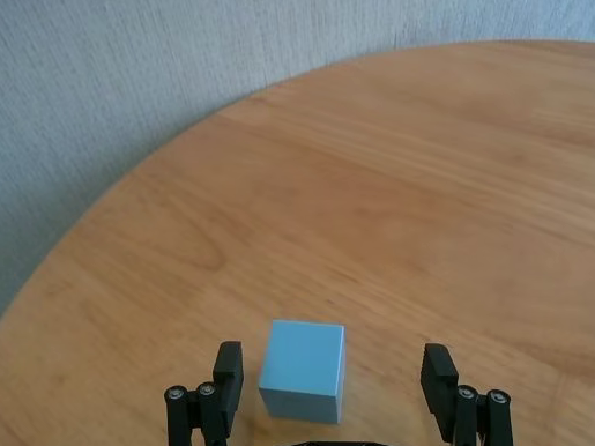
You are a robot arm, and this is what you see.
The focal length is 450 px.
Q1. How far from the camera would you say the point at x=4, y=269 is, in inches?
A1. 14.5 in.

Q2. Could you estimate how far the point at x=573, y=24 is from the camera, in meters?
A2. 0.492 m.

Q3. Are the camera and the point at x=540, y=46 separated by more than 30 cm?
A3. Yes.

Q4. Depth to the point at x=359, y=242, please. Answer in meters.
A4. 0.250 m.

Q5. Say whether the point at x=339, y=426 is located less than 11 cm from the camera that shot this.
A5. No.

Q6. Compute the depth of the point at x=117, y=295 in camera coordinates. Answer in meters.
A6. 0.242 m.

